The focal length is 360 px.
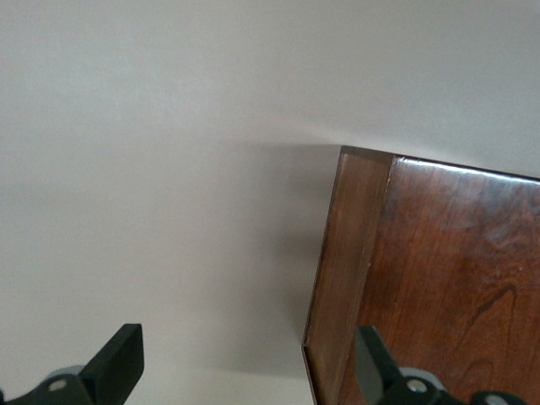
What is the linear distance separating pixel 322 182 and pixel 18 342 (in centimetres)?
56.0

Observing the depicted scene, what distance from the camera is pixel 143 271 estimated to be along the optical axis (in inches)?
22.57

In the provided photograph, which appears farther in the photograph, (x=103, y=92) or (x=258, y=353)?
(x=258, y=353)

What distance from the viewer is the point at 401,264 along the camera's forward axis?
14.33 inches

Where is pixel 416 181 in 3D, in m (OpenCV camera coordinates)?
(0.142, -0.020, 0.349)

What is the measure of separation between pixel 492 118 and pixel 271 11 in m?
0.37

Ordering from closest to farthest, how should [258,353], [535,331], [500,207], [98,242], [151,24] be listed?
[500,207]
[535,331]
[151,24]
[98,242]
[258,353]

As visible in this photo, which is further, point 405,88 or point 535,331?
point 405,88

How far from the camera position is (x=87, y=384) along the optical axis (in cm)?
11.1

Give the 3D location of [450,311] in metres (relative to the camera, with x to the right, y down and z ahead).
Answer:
(0.190, 0.115, 0.377)

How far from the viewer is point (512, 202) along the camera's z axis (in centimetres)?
35.7

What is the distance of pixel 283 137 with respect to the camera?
0.54 meters

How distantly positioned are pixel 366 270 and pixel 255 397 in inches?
15.52

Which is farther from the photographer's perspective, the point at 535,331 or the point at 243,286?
the point at 243,286

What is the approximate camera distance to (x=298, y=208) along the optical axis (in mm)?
566

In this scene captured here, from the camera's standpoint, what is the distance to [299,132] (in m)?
0.54

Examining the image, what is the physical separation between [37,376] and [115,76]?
510 millimetres

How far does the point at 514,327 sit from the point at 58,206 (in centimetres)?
62.3

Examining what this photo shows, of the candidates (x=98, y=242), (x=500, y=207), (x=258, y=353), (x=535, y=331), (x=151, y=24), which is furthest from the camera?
(x=258, y=353)

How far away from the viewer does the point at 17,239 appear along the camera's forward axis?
55.5 cm

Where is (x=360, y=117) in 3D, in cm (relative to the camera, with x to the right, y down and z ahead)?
(13.6, -12.8, 54.3)

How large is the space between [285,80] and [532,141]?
39.9 centimetres

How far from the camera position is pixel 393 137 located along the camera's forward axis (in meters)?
0.55
